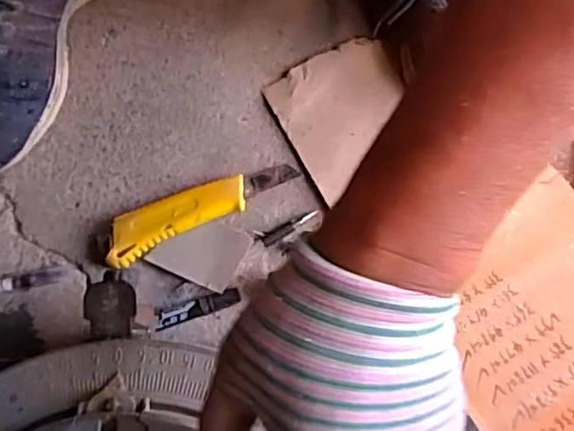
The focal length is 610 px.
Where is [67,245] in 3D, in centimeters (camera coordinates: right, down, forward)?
(-18.6, 2.6, 52.8)

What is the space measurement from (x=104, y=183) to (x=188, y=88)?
0.115 m

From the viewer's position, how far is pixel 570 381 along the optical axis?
1.382 ft

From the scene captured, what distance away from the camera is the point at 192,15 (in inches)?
23.39

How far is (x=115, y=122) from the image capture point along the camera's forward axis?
1.849 feet

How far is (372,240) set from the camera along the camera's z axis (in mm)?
244

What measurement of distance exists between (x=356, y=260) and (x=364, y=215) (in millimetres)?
18

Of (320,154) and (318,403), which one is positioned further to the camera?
(320,154)

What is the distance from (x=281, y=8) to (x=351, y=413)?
0.448 meters

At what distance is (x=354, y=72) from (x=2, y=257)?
345 mm

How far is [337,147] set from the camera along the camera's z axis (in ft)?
1.769

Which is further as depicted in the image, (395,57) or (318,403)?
(395,57)

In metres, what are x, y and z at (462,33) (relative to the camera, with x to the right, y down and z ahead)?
(0.068, -0.070, 0.235)

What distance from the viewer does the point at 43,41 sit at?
0.537 meters

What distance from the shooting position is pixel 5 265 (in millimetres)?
524

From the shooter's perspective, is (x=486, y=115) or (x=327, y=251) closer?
(x=486, y=115)

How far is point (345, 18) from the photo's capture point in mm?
579

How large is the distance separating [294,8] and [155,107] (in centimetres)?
16.5

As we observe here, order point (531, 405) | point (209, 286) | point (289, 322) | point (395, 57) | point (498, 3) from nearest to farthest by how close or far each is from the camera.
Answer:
point (498, 3) → point (289, 322) → point (531, 405) → point (209, 286) → point (395, 57)

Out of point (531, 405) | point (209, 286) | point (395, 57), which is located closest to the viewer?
point (531, 405)

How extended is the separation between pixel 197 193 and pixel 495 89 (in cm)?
33.7

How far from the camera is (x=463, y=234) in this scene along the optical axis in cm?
24.5

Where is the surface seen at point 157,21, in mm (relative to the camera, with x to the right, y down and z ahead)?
(-124, -185, 593)
